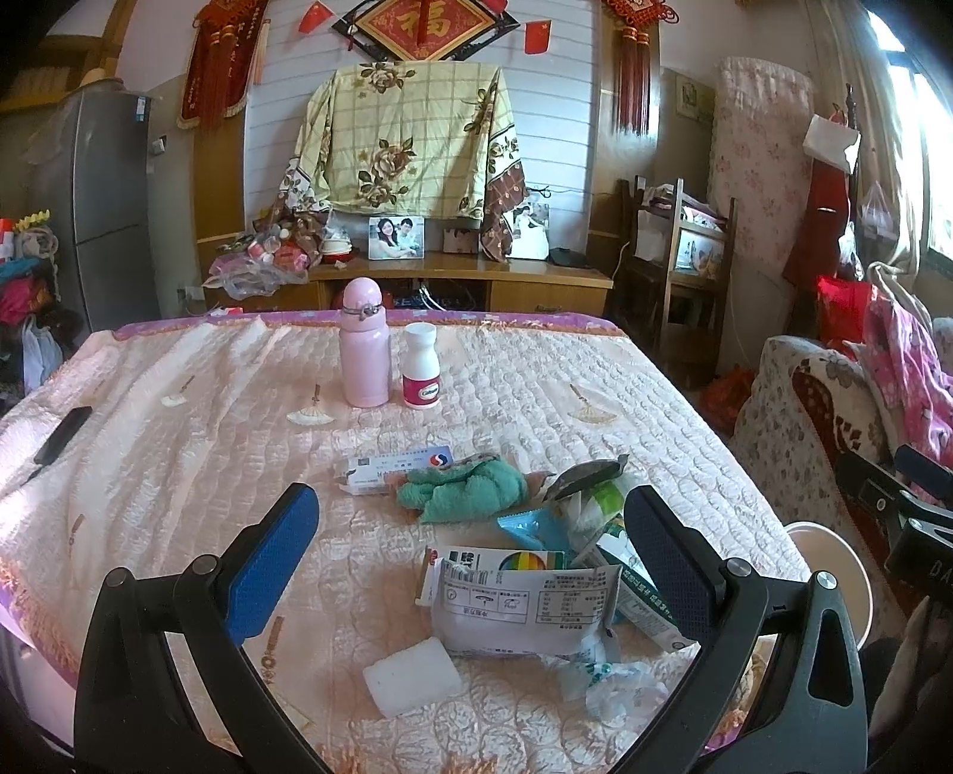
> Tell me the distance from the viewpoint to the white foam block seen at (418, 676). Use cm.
Depth: 17.6 centimeters.
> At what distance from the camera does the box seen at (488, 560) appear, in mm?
Somewhere near 242 millimeters.
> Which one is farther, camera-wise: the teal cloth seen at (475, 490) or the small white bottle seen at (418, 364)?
That's the small white bottle.
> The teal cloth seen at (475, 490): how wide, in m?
Roughly 0.052 meters.
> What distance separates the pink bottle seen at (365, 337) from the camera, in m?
The depth is 0.432 meters.
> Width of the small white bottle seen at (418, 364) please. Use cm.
It's about 4.9 centimeters across.
